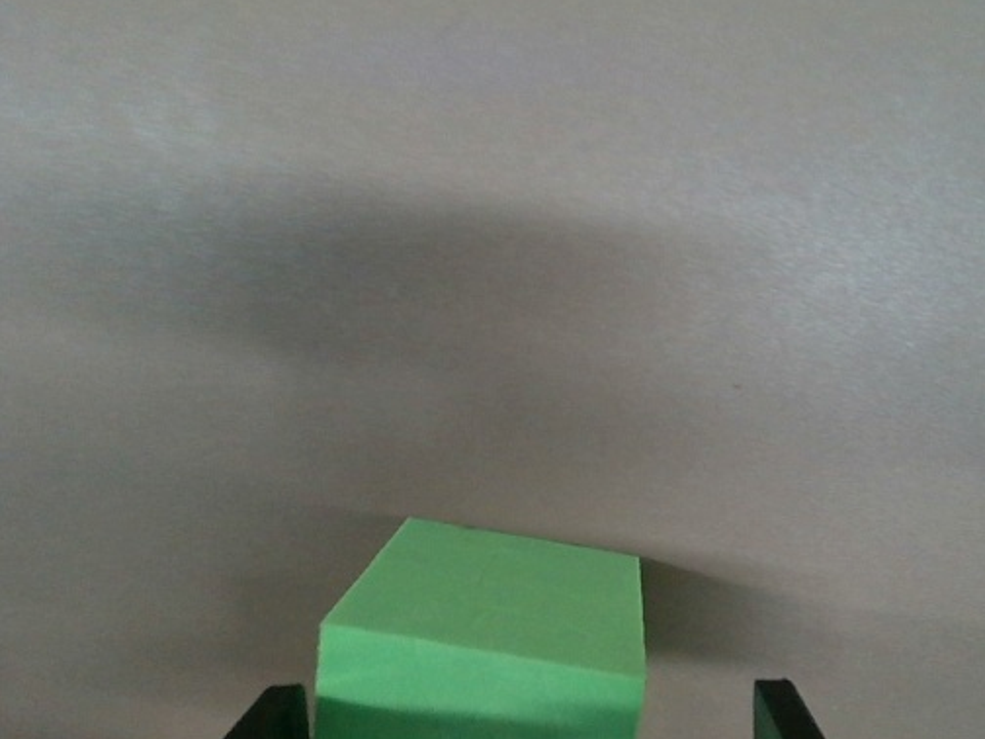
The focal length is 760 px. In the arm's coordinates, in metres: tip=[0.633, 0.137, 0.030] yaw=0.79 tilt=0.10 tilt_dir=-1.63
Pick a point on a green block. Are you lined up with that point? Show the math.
Green block: at (481, 657)
Where the gripper would land: (533, 692)
Error right in the picture: about -0.006 m
Error up in the picture: about 0.023 m
Picture right, in the arm's axes = (cos(yaw), sin(yaw)) = (cos(0.79), sin(0.79)) = (0.704, 0.710)
Picture up, in the arm's axes = (-sin(yaw), cos(yaw)) = (-0.710, 0.704)
Move = error right * picture right + error up * picture up = -0.006 * (0.704, 0.710) + 0.023 * (-0.710, 0.704) = (-0.021, 0.012) m
New position = tip + move = (0.633, 0.137) + (-0.021, 0.012) = (0.612, 0.149) m
Distance to move = sqrt((-0.021)^2 + 0.012^2) = 0.024 m
Lined up (within 0.02 m)? 0.024 >= 0.02, so no
